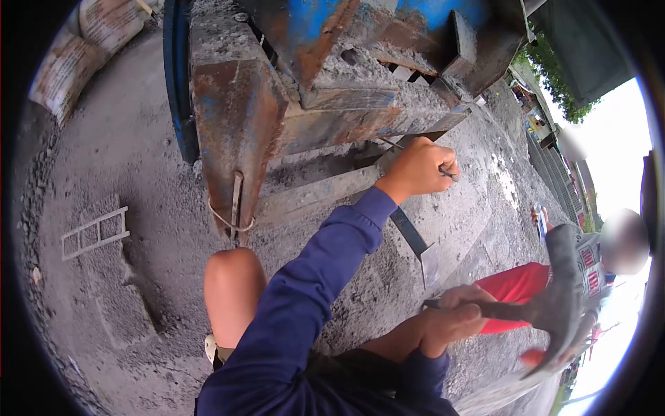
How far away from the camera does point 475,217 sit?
127.0 centimetres

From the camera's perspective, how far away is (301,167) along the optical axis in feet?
2.614

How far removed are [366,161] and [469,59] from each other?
0.511 m

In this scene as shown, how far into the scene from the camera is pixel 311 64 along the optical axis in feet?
0.381

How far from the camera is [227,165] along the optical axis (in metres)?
0.268

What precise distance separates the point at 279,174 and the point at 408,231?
1.698 ft

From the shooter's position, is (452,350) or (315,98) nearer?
(315,98)

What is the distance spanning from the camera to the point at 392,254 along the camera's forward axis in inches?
32.15

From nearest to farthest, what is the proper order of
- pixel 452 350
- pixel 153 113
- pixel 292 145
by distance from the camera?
pixel 292 145 < pixel 153 113 < pixel 452 350

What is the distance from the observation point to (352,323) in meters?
0.624

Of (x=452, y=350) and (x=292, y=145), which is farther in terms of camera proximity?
(x=452, y=350)

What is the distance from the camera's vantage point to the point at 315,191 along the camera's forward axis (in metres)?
0.496

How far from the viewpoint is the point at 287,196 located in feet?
1.522

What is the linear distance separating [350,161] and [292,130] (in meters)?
0.592

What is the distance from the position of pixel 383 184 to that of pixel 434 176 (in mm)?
78

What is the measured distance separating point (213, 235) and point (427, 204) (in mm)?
986

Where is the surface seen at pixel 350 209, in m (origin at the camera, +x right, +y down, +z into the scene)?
(0.023, 0.008, 0.307)

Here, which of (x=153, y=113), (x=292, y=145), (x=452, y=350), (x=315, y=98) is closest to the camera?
(x=315, y=98)

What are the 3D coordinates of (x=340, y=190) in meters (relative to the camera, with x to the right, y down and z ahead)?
(0.014, -0.034, 0.532)

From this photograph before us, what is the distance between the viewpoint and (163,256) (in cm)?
48.0

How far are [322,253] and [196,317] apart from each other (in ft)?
1.618

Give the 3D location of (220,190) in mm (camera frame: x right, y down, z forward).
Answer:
(-189, -22, 314)
